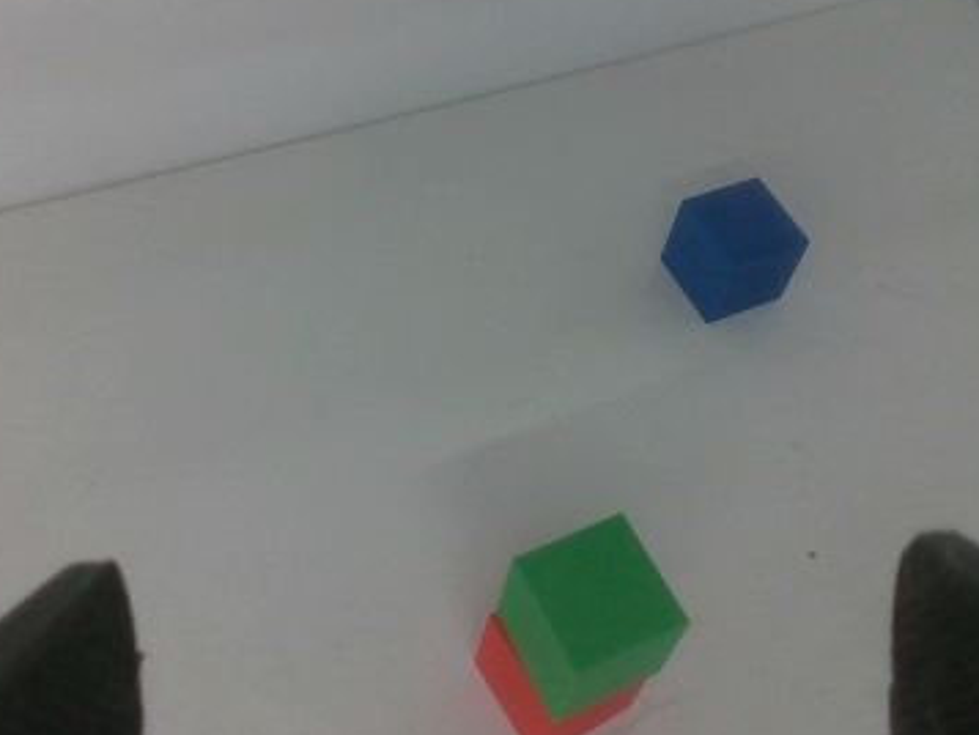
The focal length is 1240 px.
Still short of the red cube at x=527, y=692 after the jaws advance 80 cm straight ahead? True or false?
False
Still short of the green cube at x=593, y=596 after the jaws advance 10 cm straight ahead? True or false?
True
Sideways adjustment for the green cube at x=593, y=596? Tell me briefly.
About 3.7 cm right.
Work out how much the end effector should move sideways and vertically to point at the red cube at x=527, y=692. Answer in a sentence.
Go 1.4 cm right and 24.8 cm down.
